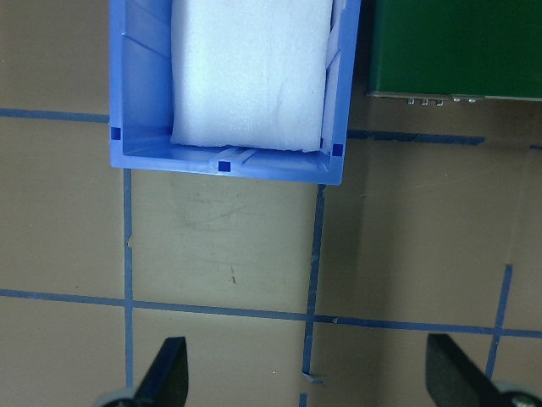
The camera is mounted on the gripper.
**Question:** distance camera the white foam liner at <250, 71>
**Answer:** approx. 420 mm

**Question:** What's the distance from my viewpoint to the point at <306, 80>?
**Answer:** approx. 420 mm

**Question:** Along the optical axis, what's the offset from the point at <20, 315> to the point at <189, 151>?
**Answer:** approx. -124 mm

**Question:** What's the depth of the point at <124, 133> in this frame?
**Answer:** approx. 337 mm

